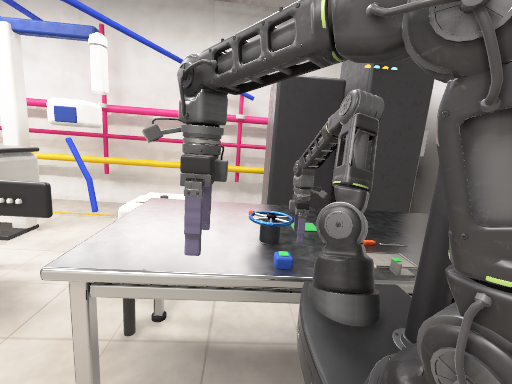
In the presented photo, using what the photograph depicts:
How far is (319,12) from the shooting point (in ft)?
0.839

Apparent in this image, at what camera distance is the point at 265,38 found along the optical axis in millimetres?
304

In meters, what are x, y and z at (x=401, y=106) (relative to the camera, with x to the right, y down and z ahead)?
(1.325, -0.779, 2.373)

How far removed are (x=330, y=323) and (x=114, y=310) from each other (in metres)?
1.880

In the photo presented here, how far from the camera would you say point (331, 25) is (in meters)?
0.256

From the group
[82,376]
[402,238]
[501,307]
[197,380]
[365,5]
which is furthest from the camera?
[197,380]

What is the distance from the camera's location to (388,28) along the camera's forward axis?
224mm

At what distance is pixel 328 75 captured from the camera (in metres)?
4.524

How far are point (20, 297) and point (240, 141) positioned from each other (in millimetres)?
3323

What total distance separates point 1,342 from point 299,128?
106.90 inches

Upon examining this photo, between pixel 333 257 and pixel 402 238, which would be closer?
pixel 333 257

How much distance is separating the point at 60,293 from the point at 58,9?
14.770ft

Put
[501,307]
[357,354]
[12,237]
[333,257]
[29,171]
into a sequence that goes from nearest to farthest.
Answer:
[501,307] → [357,354] → [333,257] → [29,171] → [12,237]

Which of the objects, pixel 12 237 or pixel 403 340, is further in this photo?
pixel 12 237

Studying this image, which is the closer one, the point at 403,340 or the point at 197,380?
the point at 403,340

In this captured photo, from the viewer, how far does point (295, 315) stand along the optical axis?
197.3 cm

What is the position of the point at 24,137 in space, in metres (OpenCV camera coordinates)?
(-2.661, -0.626, 2.995)

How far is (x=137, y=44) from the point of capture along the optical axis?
4262mm

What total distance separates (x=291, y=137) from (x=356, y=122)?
2.069 metres

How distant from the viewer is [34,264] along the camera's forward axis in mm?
2419

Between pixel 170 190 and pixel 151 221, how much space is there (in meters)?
3.648

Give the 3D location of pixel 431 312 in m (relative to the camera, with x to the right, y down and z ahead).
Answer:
(0.298, 0.204, 0.442)

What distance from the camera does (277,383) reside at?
140.3 cm
